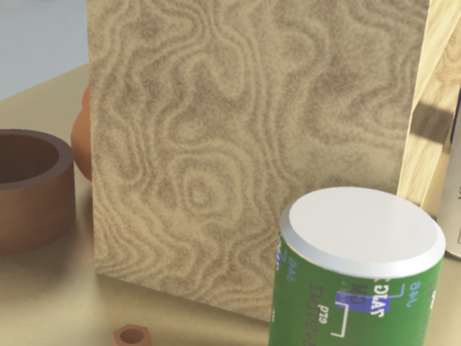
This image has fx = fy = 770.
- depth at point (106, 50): 42.0 cm
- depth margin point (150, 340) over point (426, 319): 7.5 cm
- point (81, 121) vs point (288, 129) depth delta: 15.9 cm
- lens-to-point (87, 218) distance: 55.0 cm
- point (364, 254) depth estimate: 32.2 cm
